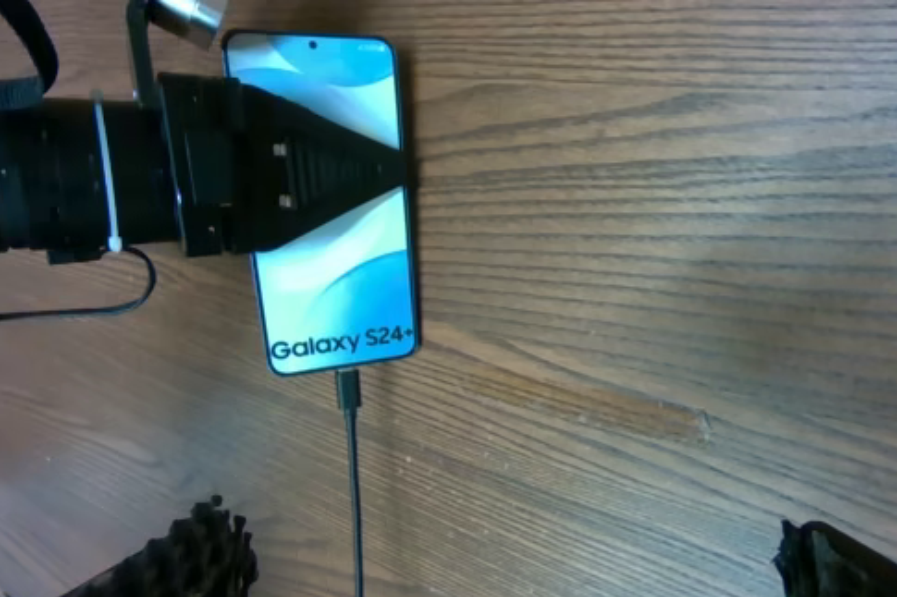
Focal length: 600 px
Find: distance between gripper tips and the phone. Distance from the claw tips to the phone is estimated at 0.228 m.
